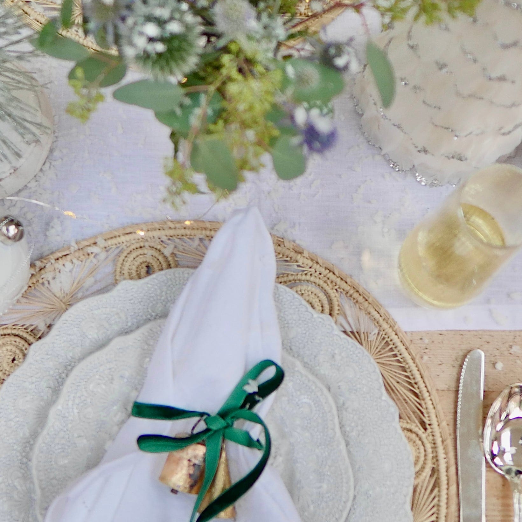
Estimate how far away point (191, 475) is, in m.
0.708
